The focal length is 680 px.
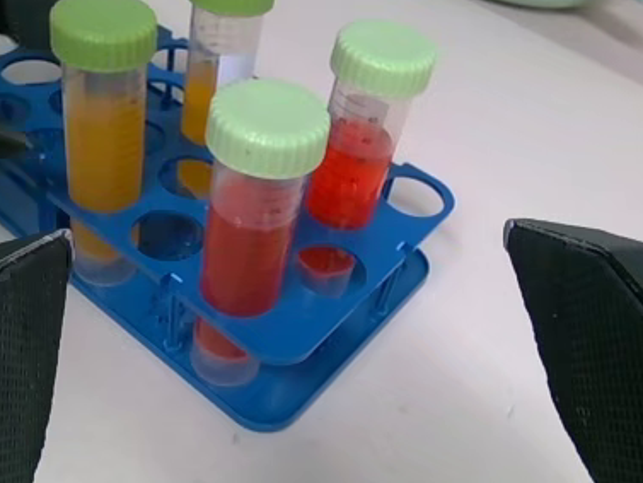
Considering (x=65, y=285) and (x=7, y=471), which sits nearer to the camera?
(x=7, y=471)

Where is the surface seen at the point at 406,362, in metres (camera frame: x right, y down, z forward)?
(0.035, 0.050, 0.285)

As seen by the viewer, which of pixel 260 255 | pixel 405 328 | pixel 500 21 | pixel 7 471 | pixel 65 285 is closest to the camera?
pixel 7 471

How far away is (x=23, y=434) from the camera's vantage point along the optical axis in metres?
0.08

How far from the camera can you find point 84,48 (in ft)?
0.65

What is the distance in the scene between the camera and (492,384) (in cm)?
28.6

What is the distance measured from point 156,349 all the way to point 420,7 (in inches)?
15.58

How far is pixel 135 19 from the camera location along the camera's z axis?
0.21 meters

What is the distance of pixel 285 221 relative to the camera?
0.20 m

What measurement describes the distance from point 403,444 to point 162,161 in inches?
5.77

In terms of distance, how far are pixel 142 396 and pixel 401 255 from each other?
0.371 feet

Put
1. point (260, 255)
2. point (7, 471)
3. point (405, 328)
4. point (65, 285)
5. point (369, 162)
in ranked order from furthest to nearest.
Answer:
point (405, 328)
point (369, 162)
point (260, 255)
point (65, 285)
point (7, 471)

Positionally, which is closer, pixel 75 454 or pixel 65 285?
pixel 65 285

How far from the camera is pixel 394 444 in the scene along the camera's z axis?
0.842ft

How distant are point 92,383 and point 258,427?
65 mm

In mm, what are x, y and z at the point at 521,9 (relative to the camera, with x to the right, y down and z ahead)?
(167, -195, 583)

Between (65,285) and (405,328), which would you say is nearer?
(65,285)

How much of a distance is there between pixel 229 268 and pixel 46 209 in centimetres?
9.3

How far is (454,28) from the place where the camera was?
1.744 feet

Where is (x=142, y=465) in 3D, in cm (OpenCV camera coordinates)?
(-6.2, 7.8, 22.8)

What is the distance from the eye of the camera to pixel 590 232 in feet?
0.30

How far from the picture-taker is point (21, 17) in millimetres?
281

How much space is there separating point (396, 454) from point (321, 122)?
135 mm
